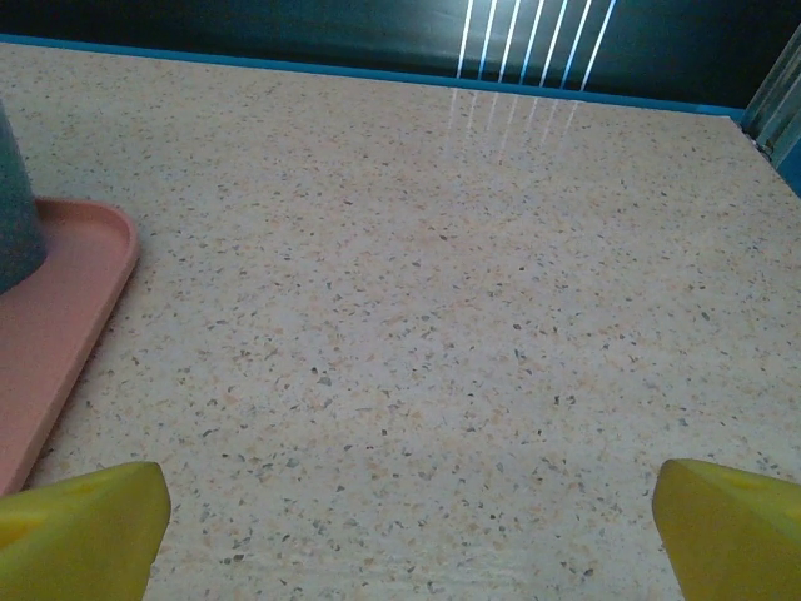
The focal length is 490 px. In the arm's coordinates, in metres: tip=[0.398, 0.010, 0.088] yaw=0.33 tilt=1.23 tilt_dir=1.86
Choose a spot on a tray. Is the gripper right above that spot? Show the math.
Tray: at (54, 313)
Where the gripper would land: (383, 593)
Offset right in the picture ≈ -0.140 m
Offset up in the picture ≈ 0.098 m
Picture right, in the arm's axes = (cos(yaw), sin(yaw)) = (cos(0.33), sin(0.33)) = (0.946, 0.324)
Picture up, in the arm's axes = (-sin(yaw), cos(yaw)) = (-0.324, 0.946)
Move = offset right × picture right + offset up × picture up = -0.140 × (0.946, 0.324) + 0.098 × (-0.324, 0.946) = (-0.164, 0.047) m
Target = tip + move = (0.398, 0.010) + (-0.164, 0.047) = (0.234, 0.057) m
Distance to move = √((-0.164)² + 0.047²) = 0.171 m
Lined up (within 0.02 m)? 0.171 ≥ 0.02, so no
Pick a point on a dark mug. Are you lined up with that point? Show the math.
Dark mug: at (23, 251)
Where the gripper would land: (383, 593)
Offset right in the picture ≈ -0.155 m
Offset up in the picture ≈ 0.118 m
Picture right, in the arm's axes = (cos(yaw), sin(yaw)) = (cos(0.33), sin(0.33)) = (0.946, 0.324)
Picture up, in the arm's axes = (-sin(yaw), cos(yaw)) = (-0.324, 0.946)
Move = offset right × picture right + offset up × picture up = -0.155 × (0.946, 0.324) + 0.118 × (-0.324, 0.946) = (-0.185, 0.061) m
Target = tip + move = (0.398, 0.010) + (-0.185, 0.061) = (0.213, 0.071) m
Distance to move = √((-0.185)² + 0.061²) = 0.195 m
Lined up (within 0.02 m)? 0.195 ≥ 0.02, so no
